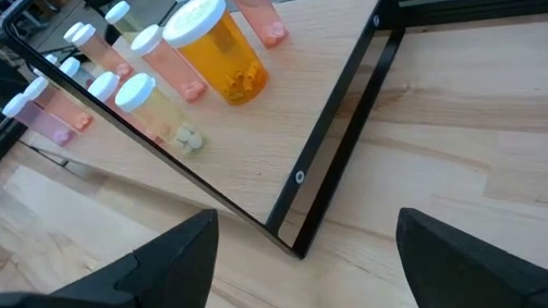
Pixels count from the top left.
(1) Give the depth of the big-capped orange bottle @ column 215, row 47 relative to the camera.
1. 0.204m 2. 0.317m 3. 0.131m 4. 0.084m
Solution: 1
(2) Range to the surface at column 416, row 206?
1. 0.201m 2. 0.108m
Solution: 1
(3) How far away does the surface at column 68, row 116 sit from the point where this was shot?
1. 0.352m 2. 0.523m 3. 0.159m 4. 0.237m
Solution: 1
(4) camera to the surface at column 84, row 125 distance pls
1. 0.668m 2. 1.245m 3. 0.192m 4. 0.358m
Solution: 4
